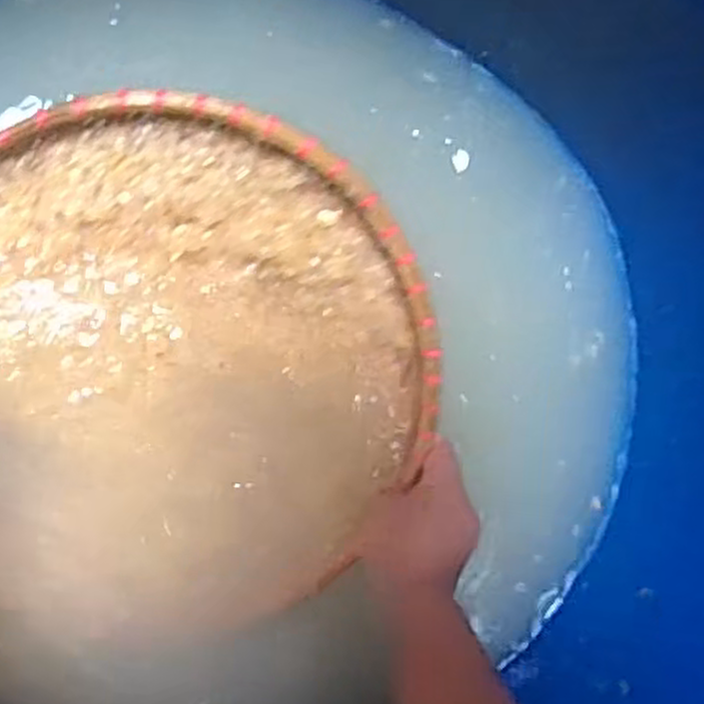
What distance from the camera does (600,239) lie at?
1.803 feet

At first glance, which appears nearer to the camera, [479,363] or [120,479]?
[120,479]

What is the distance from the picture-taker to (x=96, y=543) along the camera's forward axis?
1.574 feet

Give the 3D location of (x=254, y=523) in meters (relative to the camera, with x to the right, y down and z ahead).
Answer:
(-0.068, 0.115, 0.509)

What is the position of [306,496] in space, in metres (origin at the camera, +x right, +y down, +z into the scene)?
(-0.034, 0.097, 0.518)

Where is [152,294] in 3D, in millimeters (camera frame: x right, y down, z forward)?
(-128, -37, 471)

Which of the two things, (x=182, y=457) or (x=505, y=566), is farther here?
(x=505, y=566)

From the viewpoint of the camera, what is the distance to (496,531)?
22.83 inches

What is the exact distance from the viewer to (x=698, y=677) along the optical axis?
0.483 m

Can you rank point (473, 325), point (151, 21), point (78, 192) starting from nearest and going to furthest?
1. point (78, 192)
2. point (151, 21)
3. point (473, 325)

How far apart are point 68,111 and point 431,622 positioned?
13.49 inches

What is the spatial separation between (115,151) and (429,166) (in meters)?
0.212

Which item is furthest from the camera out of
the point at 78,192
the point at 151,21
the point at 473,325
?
the point at 473,325

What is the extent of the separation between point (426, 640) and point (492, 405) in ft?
0.644

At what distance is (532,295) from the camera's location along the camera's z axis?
1.811 ft

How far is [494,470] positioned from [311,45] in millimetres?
320

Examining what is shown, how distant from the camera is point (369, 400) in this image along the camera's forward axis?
0.518 meters

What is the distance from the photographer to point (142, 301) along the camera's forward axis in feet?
1.534

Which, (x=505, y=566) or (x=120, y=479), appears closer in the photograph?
(x=120, y=479)

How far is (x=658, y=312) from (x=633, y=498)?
12.7 centimetres

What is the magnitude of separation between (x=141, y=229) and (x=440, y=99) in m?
0.213

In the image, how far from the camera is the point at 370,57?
523mm

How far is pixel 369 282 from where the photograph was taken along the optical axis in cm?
50.3
